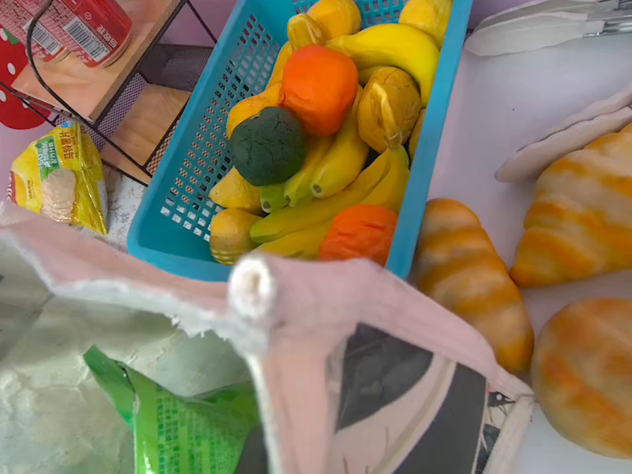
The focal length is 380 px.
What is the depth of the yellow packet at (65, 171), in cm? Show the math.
Actual size ~ 13.1 cm
Edges: (18, 157), (103, 183)
Size in the image = sqrt((103 - 18)**2 + (183 - 157)**2) = 89 px
Depth = focal length * actual size / size in the image = 380 * 13.1 / 89 = 55.9 cm
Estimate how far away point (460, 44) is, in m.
0.261
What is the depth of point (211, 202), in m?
0.418
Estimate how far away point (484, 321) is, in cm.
24.7
